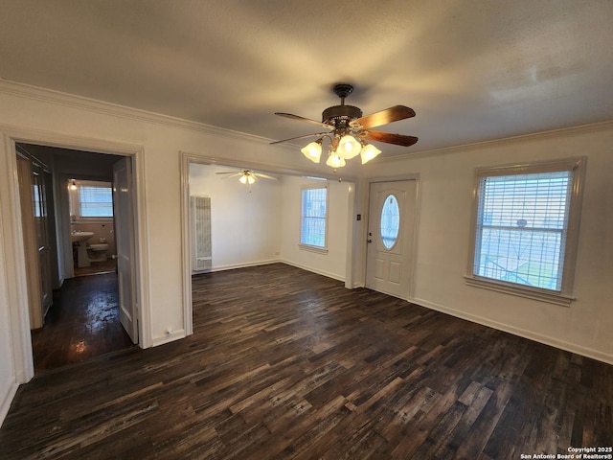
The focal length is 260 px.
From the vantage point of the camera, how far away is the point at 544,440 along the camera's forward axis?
69.7 inches

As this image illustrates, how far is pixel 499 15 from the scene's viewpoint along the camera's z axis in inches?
49.1

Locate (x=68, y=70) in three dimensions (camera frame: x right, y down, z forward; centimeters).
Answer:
(-169, -113, 183)

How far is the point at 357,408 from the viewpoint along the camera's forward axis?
2.00 metres

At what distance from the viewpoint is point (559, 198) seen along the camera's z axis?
2.94 metres

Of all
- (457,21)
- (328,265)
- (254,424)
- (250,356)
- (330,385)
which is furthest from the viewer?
(328,265)

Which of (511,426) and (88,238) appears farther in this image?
(88,238)

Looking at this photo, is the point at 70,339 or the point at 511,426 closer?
the point at 511,426

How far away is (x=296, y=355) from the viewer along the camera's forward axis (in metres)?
2.71

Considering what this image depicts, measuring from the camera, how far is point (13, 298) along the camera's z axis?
213cm

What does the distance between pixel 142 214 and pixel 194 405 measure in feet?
6.15

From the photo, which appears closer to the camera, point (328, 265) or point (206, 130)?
point (206, 130)

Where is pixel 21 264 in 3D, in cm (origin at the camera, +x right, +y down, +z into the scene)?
(-240, 29, 217)

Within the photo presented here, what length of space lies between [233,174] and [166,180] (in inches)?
123

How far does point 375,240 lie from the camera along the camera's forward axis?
4887mm

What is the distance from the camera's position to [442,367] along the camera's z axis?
2.56 metres

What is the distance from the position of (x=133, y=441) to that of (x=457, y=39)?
3130mm

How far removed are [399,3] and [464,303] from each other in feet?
12.4

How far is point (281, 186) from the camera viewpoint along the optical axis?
6977mm

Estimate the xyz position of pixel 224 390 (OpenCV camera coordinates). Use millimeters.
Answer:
(-691, 1353, 2170)

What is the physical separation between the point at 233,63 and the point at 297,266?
5.27 meters

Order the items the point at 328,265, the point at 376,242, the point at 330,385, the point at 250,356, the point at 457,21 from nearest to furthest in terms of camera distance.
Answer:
the point at 457,21 → the point at 330,385 → the point at 250,356 → the point at 376,242 → the point at 328,265

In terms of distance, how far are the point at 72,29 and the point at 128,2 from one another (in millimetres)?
477
